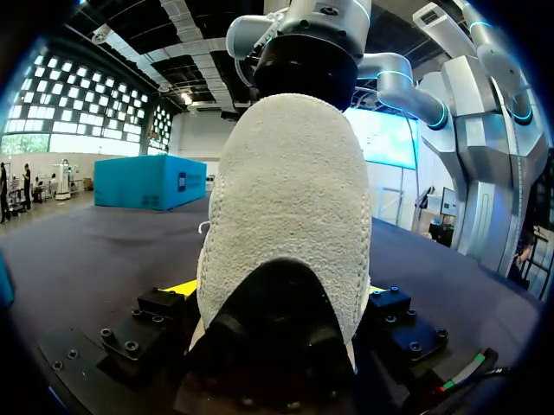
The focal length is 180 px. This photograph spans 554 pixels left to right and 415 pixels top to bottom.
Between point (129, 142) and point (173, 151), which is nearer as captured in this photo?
point (129, 142)

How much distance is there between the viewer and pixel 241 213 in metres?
0.059

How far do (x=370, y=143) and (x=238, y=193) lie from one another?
2193 mm

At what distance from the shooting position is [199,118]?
5749mm

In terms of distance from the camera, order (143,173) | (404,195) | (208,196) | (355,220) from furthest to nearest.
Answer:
(404,195)
(208,196)
(143,173)
(355,220)

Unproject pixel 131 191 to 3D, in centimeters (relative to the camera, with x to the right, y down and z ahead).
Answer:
(-37.8, -5.3, 36.8)

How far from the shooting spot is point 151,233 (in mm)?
235

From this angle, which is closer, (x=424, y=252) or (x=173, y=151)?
(x=424, y=252)

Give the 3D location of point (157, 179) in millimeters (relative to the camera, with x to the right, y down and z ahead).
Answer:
(-284, -79, 373)

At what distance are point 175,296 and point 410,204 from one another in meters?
3.580

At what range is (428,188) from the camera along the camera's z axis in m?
2.282

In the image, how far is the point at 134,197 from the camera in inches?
14.67

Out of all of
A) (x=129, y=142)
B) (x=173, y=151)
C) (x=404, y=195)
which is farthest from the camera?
(x=173, y=151)

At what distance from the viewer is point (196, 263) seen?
17.8cm

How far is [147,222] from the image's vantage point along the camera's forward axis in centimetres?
28.7

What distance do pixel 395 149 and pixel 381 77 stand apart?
1.716 meters

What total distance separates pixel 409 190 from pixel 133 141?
7509mm

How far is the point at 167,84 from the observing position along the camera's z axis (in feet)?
12.750

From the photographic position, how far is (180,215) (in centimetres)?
36.7

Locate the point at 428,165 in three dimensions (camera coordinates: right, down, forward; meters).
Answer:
(2.619, -0.796, 2.254)

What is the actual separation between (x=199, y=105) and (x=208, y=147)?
5.720ft

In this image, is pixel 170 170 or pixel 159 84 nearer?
pixel 170 170

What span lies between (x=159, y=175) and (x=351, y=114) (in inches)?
84.71
